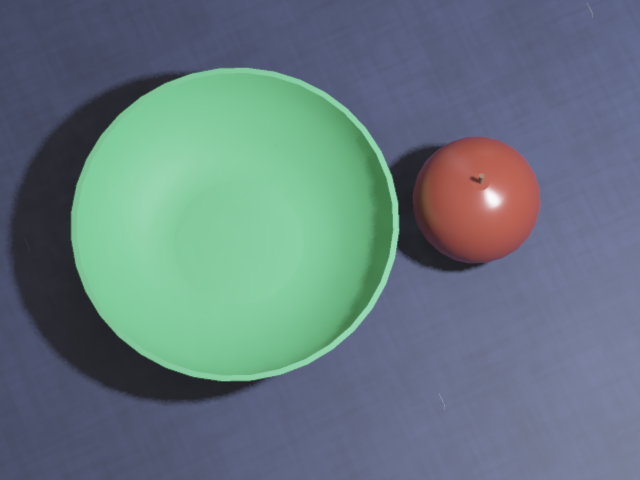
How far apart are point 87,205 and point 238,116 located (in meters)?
0.102

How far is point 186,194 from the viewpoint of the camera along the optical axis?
3.890ft

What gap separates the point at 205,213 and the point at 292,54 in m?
0.110

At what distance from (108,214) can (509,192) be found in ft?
0.737

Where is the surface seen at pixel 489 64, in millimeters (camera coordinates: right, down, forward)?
(99, -102, 1212)

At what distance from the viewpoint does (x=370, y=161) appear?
115.8 centimetres

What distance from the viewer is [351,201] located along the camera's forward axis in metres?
1.171

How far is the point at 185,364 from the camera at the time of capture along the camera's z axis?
1.126 m

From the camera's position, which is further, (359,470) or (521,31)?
(521,31)

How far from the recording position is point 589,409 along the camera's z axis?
1.153m

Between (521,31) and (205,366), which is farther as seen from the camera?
(521,31)

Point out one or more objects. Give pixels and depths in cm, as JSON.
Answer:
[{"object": "bowl", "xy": [235, 224], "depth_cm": 118.1}]

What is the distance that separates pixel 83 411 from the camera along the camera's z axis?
1154 mm

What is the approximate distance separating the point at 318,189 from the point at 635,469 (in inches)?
9.31

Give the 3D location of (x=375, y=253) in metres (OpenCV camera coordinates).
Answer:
(0.031, 0.007, 1.151)

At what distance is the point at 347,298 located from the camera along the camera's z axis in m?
1.151

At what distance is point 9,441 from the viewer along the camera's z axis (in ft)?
3.771
